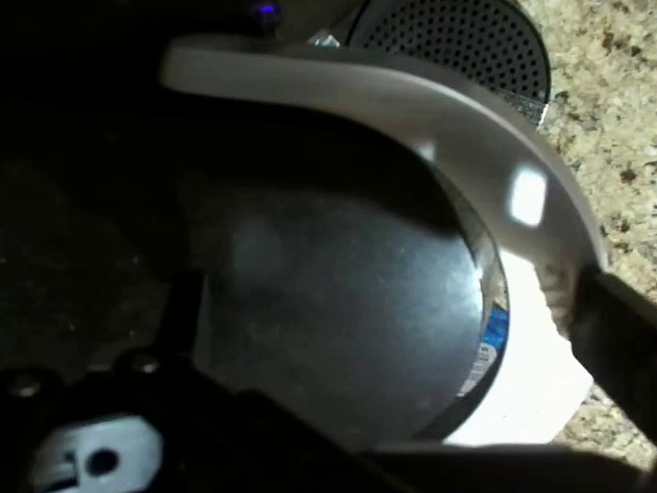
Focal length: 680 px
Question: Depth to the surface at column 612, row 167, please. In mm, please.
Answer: 444mm

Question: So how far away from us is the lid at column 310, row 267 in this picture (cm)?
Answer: 16.5cm

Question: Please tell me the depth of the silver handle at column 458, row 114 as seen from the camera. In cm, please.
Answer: 14.9cm

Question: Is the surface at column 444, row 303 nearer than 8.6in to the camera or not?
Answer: yep

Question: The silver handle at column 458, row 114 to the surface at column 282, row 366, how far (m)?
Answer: 0.078m

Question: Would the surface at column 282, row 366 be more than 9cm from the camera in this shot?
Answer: yep

